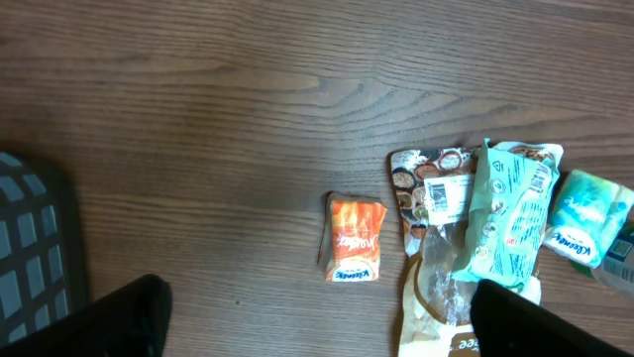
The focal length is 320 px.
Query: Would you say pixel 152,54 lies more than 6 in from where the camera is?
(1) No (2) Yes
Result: 2
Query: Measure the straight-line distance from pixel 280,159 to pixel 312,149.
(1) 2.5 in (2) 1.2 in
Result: 2
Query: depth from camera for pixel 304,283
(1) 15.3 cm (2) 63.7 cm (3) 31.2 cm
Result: 3
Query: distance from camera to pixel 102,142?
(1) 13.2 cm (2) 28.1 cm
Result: 2
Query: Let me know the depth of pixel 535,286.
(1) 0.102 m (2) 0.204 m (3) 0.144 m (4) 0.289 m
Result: 4
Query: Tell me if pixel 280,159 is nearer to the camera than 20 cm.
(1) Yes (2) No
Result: 2
